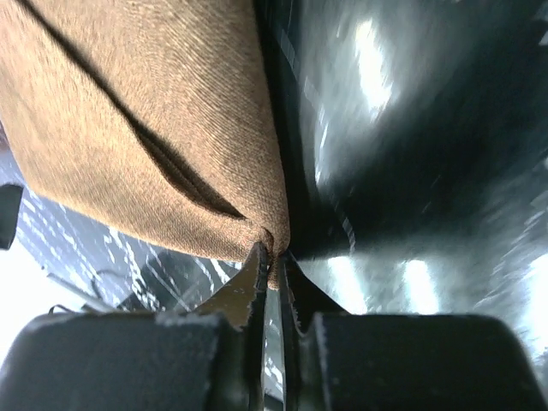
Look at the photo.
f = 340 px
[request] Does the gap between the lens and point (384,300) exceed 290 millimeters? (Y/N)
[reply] N
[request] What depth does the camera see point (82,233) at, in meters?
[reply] about 0.340 meters
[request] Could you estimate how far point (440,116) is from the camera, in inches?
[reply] about 3.2 inches
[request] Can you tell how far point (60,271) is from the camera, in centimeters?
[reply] about 58.2 centimeters
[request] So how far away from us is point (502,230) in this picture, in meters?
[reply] about 0.088 meters
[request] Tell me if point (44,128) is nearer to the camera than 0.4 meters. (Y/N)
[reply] Y
